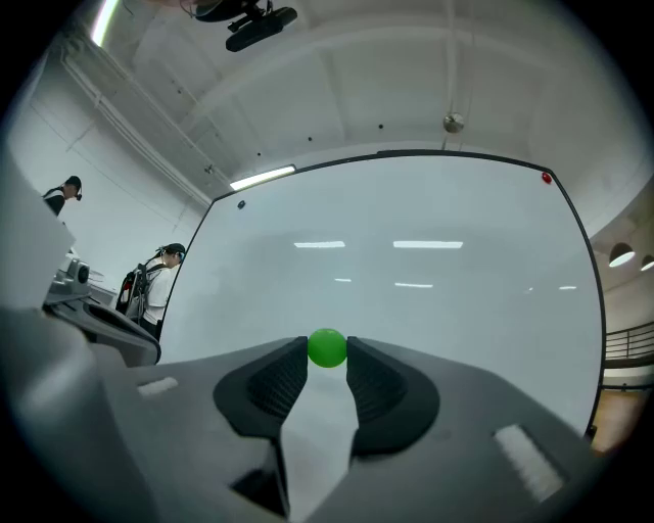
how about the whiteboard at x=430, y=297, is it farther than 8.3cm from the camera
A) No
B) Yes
B
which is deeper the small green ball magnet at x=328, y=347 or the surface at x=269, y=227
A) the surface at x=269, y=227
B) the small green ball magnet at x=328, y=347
A
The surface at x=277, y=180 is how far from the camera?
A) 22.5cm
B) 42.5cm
B
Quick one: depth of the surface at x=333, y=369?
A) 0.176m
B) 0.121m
A
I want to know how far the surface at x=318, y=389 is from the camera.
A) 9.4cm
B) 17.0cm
B
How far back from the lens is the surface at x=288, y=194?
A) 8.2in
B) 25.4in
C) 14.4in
C
